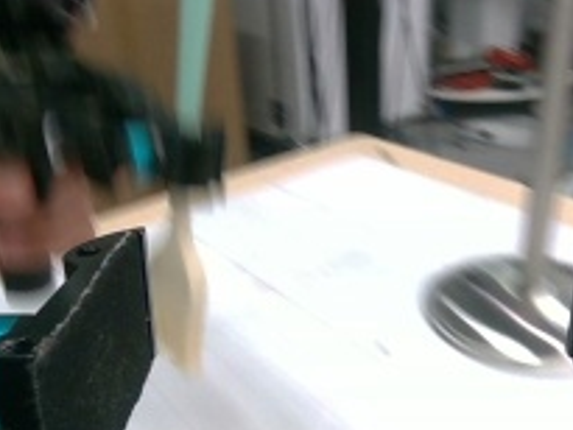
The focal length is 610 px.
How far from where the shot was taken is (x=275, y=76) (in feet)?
8.249

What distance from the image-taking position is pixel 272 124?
2626 mm

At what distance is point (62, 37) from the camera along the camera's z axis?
27.4 cm

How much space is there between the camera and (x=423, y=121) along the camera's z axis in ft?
9.906

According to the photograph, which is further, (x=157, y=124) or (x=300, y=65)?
(x=300, y=65)

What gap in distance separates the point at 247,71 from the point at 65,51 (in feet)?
8.007

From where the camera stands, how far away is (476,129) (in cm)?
296.2

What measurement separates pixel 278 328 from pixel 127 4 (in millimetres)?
1691

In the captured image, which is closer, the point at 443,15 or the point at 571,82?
the point at 571,82

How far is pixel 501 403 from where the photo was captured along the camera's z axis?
353mm

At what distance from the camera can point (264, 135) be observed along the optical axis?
8.853ft

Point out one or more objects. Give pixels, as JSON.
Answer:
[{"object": "spatula", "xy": [185, 286]}]

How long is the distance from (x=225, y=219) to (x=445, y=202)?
225 millimetres

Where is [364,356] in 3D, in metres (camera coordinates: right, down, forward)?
(0.053, 0.095, 0.405)

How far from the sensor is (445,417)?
1.140 ft

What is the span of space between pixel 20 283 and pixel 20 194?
0.060m

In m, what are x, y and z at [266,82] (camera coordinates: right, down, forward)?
(-0.079, -0.549, 2.557)

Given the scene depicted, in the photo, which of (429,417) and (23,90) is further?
(429,417)
